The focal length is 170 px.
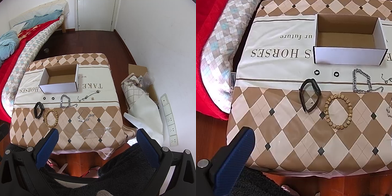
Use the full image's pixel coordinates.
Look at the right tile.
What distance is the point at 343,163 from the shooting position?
1.095 ft

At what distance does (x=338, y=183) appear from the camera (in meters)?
0.696

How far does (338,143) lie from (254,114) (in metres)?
0.210

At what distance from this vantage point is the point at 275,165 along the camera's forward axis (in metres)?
0.357

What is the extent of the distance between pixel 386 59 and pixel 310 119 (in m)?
0.266

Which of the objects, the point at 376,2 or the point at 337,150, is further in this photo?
the point at 376,2

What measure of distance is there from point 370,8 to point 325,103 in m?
0.392

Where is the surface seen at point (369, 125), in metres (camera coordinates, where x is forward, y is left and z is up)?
(0.352, -0.170, -0.067)

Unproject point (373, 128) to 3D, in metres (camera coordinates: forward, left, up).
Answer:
(0.347, -0.179, -0.074)

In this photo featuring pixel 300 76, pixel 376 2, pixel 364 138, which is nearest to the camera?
pixel 364 138

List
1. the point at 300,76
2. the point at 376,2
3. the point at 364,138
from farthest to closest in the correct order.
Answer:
1. the point at 376,2
2. the point at 300,76
3. the point at 364,138

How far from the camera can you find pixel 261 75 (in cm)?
44.4

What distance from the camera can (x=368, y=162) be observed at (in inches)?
12.72

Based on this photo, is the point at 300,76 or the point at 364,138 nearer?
the point at 364,138

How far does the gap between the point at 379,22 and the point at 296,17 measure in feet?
0.893

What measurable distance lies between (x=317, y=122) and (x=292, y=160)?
0.338 ft

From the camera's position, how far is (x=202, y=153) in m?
0.856

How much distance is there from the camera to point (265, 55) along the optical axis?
468 millimetres

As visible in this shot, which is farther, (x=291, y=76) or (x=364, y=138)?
(x=291, y=76)

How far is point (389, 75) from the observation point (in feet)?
1.266

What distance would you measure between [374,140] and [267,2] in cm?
59.0

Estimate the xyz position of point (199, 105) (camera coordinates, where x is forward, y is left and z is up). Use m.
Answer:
(0.606, 0.387, -0.039)

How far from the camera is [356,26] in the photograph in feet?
1.397
